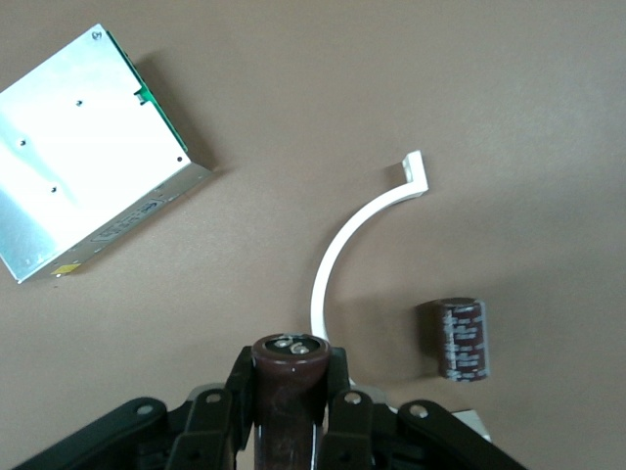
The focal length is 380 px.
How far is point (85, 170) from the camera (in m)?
0.223
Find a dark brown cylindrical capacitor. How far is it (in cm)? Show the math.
Position in the image: (464, 352)
Edges: (440, 341), (486, 337)
Size in pixels = √((486 − 440)² + (341 − 337)²) = 46 px
True size ≈ 2.7 cm
Depth = focal length × true size ÷ size in pixels = 380 × 2.7 ÷ 46 = 22.3 cm
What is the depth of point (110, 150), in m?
0.222
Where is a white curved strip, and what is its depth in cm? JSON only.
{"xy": [416, 186], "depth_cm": 22.7}
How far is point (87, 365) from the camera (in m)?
0.265
